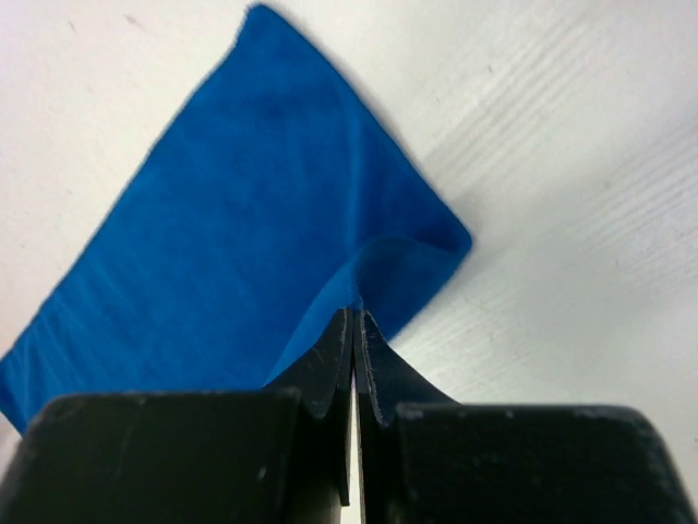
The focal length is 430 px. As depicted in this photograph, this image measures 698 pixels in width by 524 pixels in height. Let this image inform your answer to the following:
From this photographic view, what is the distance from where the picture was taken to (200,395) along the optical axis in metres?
0.034

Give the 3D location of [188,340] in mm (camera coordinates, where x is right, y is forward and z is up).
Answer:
(-131, 330, -55)

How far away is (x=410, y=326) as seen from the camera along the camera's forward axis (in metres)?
0.241

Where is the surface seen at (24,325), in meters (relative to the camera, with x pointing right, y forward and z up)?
(-0.350, 0.445, -0.060)

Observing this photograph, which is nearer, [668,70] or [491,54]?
[668,70]

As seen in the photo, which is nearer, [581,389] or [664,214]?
[664,214]

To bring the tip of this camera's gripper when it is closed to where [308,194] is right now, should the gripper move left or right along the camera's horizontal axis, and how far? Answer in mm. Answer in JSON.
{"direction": "left", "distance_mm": 27}

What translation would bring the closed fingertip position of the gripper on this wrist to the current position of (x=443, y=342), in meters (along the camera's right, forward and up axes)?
(0.048, 0.085, -0.022)

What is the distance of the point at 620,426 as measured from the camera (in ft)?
0.105

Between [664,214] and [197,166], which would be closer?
[664,214]

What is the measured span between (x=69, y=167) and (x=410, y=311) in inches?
11.61

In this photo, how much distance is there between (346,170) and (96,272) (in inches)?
10.05

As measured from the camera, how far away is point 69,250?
0.368 metres

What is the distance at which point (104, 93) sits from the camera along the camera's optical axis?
0.968 ft

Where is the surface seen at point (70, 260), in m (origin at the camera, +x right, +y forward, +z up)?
(-0.252, 0.372, 0.008)

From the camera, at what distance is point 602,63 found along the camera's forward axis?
168 millimetres

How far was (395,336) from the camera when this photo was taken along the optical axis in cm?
24.6

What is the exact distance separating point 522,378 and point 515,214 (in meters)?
0.085

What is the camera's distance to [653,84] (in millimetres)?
163

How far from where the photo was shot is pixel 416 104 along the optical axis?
0.671 feet

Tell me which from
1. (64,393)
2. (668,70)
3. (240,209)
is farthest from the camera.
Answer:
(64,393)

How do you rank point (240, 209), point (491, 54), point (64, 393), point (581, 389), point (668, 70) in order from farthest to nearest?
point (64, 393) > point (240, 209) > point (581, 389) > point (491, 54) > point (668, 70)

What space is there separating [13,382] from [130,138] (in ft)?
1.249

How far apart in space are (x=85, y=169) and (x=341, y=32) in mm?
237

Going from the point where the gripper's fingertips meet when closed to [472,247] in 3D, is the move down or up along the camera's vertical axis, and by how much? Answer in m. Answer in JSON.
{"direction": "up", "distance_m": 0.029}

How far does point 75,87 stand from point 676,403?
413 mm

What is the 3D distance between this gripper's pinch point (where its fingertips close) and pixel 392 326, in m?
0.095
